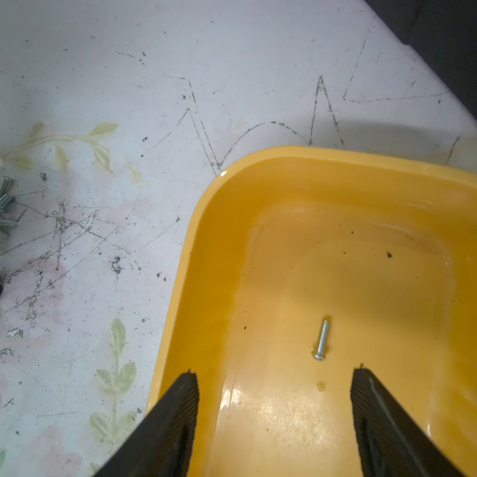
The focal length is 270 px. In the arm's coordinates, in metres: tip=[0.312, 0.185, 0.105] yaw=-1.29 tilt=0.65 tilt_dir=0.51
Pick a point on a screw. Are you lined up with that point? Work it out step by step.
Screw: pixel (319, 355)
Going straight down, the gripper lands at: (295, 337)
Error right in the image ≈ 0.016 m
Error up in the image ≈ -0.009 m
Image right, in the arm's axes = (cos(yaw), sin(yaw)) = (cos(-1.29), sin(-1.29)) = (0.277, -0.961)
Image up, in the arm's axes = (-sin(yaw), cos(yaw)) = (0.961, 0.277)
Move = error right * image right + error up * image up = 0.016 * (0.277, -0.961) + (-0.009) * (0.961, 0.277) = (-0.004, -0.018) m
New position = tip + move = (0.312, 0.185) + (-0.004, -0.018) = (0.308, 0.167) m
Distance to move = sqrt((-0.004)^2 + (-0.018)^2) = 0.018 m
Lined up (within 0.02 m)? 0.018 < 0.02, so yes
